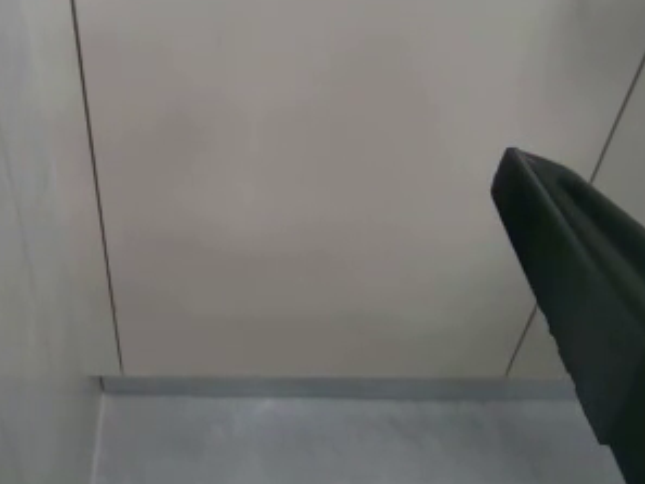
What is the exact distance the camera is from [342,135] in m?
0.541

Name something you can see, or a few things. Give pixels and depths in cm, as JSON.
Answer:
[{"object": "grey floor", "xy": [368, 482], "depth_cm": 77.6}]

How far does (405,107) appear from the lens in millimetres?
530

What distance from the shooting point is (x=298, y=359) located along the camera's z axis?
0.728 metres

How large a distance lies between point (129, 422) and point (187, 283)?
0.218 metres

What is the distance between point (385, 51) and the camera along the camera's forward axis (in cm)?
49.4

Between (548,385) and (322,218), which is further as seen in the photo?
(548,385)

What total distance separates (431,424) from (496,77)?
442 millimetres

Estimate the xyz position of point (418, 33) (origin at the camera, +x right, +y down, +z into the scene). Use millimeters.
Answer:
(62, -140, 488)

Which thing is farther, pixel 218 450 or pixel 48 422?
pixel 218 450

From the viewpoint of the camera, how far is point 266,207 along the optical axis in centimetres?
58.2

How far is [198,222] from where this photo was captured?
585 millimetres

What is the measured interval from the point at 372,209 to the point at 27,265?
0.283 meters

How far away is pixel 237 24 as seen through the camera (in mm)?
465

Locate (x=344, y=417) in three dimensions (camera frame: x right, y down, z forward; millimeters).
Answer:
(20, 194, 813)

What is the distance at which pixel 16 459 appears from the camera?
1.391 ft

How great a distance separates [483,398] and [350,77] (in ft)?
1.561
